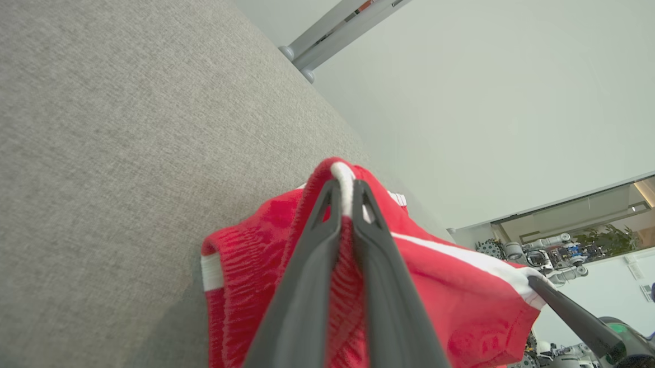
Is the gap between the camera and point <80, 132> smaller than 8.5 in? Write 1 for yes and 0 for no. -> 1
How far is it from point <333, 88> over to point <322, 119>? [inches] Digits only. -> 15.3
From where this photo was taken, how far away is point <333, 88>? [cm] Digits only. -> 67.1
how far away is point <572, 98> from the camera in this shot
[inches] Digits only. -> 25.3
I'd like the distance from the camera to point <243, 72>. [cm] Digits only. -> 22.9
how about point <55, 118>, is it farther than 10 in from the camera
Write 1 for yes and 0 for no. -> 0
